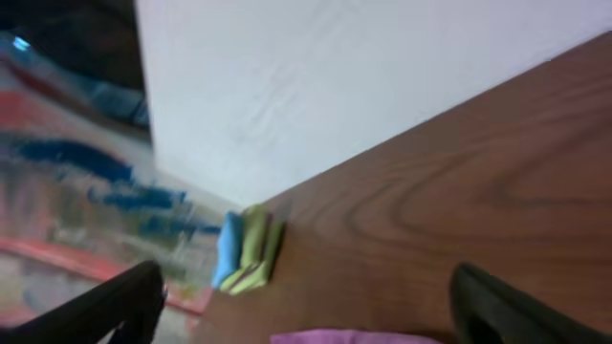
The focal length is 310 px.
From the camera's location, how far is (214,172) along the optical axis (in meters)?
0.983

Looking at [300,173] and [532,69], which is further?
[300,173]

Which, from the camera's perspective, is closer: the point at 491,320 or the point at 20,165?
the point at 491,320

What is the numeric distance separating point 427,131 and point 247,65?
0.890ft

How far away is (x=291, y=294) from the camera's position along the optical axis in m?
0.443

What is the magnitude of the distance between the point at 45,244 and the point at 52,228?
0.052 meters

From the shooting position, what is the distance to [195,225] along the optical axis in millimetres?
1228

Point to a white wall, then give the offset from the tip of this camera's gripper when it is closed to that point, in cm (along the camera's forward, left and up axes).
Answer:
(335,86), offset (30.2, -4.1, 14.2)

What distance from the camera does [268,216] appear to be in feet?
2.033

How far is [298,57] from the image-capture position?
38.7cm

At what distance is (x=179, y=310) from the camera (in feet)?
3.754

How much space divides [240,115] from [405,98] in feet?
1.095

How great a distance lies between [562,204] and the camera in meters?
0.177

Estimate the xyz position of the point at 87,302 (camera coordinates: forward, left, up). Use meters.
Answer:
(0.064, 0.045, -0.028)

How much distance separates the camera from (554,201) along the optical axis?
7.15 inches

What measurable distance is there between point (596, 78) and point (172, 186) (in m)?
1.255

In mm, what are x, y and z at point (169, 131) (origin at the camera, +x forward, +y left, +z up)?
(838, 361, 106)

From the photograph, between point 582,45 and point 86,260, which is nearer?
point 582,45
